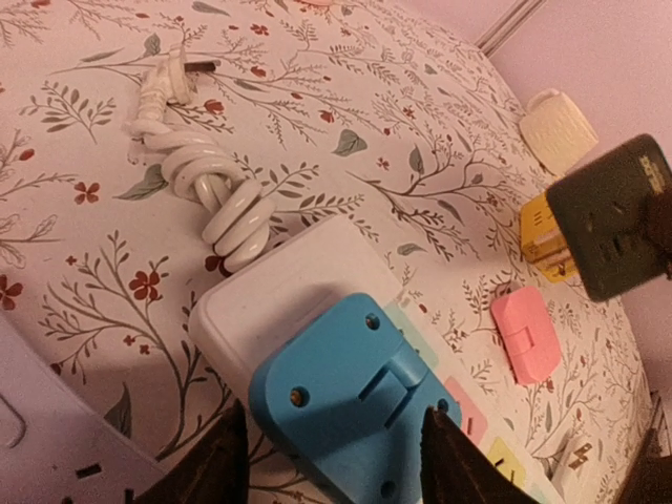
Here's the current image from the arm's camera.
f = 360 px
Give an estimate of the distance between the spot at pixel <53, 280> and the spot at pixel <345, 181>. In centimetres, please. 16.0 cm.
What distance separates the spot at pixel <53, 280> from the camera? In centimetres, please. 10.6 cm.
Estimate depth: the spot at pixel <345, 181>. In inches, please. 8.2 in.
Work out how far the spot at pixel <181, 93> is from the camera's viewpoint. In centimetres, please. 15.8 cm.
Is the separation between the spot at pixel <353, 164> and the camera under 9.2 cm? No.
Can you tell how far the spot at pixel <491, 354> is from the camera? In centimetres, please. 20.5 cm.
